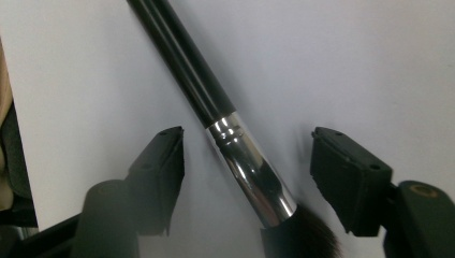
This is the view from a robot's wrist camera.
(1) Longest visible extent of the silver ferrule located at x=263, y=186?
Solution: Around 5.1 cm, longest side.
